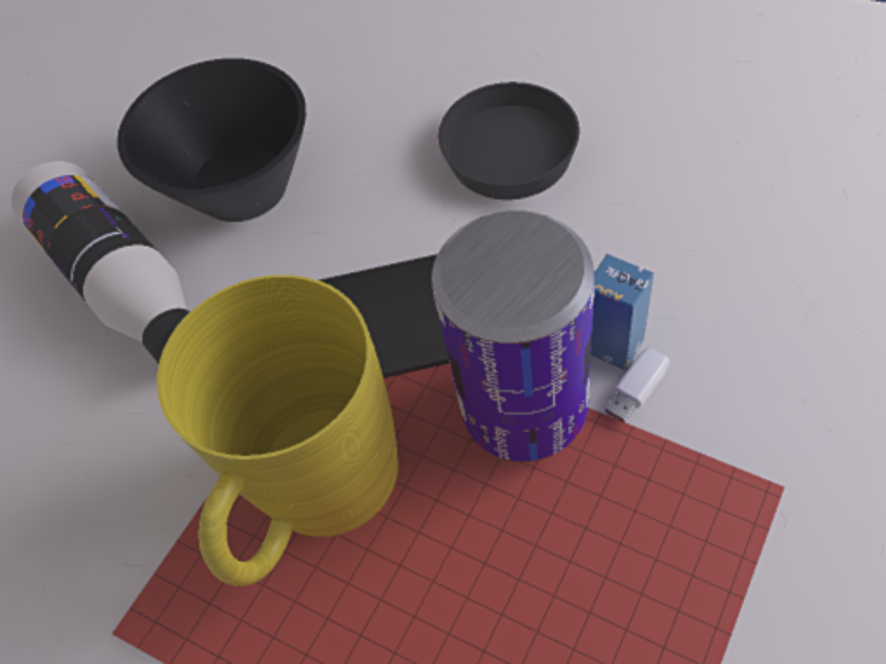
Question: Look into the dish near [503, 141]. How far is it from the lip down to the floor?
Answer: 0.014 metres.

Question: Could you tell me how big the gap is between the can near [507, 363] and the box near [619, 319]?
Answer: 0.013 metres.

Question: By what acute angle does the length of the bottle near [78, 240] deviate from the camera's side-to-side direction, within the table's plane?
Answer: 50°.

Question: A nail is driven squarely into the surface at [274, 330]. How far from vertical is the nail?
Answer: 87°.

